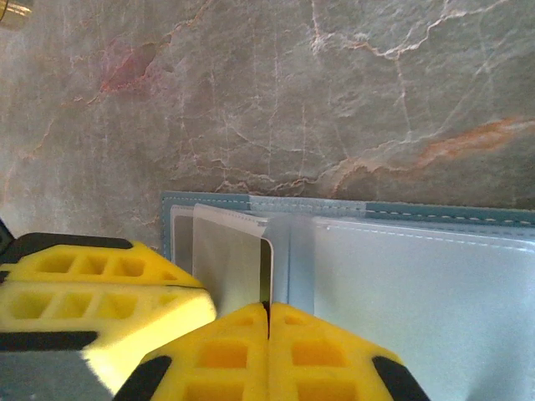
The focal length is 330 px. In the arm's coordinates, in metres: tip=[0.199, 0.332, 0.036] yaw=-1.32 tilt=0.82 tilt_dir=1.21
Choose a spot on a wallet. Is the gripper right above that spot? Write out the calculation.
Wallet: pixel (431, 283)
Going straight down, the gripper lands at: (301, 307)
Gap right in the picture ≈ 0.038 m
Gap up in the picture ≈ 0.014 m
Picture right, in the arm's axes = (cos(yaw), sin(yaw)) = (cos(-1.32), sin(-1.32)) = (0.248, -0.969)
Picture up, in the arm's axes = (-sin(yaw), cos(yaw)) = (0.969, 0.248)
Move = gap right · picture right + gap up · picture up = 0.038 · (0.248, -0.969) + 0.014 · (0.969, 0.248) = (0.023, -0.033) m
Target = tip + move = (0.199, 0.332) + (0.023, -0.033) = (0.222, 0.299) m
Distance to move = √(0.023² + (-0.033)²) = 0.040 m
Lined up (within 0.02 m)? 0.040 ≥ 0.02, so no
